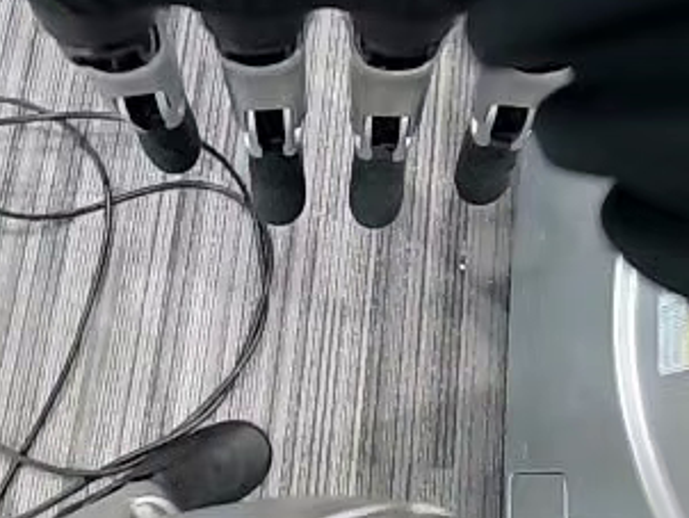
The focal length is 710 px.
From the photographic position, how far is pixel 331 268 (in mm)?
619

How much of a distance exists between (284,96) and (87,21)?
0.053 metres

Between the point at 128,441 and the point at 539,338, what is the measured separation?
0.329 meters

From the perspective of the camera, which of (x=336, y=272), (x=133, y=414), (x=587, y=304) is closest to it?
(x=587, y=304)

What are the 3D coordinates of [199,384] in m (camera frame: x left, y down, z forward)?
(0.116, 0.102, 0.567)

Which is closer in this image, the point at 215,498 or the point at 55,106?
the point at 215,498

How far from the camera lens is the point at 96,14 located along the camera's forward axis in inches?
3.36

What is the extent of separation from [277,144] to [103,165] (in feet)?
1.584

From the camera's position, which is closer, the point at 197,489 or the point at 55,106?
the point at 197,489

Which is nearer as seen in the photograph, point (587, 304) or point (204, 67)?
point (587, 304)

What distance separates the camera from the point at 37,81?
0.609 meters

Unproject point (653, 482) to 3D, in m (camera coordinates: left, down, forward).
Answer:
(-0.175, 0.127, 0.394)

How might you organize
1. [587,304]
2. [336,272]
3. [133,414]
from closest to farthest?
[587,304] < [133,414] < [336,272]

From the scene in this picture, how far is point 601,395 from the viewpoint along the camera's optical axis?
0.454 m

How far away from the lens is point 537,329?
55.7 centimetres

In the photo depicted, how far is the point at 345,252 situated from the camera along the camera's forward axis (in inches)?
24.62

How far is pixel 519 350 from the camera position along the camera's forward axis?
1.912ft

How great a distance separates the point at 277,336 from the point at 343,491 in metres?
0.138

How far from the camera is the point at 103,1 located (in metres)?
0.082

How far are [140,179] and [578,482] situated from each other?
417 mm

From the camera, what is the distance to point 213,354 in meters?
0.576

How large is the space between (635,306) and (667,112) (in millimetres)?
420

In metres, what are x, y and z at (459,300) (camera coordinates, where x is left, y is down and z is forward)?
(-0.104, 0.038, 0.634)
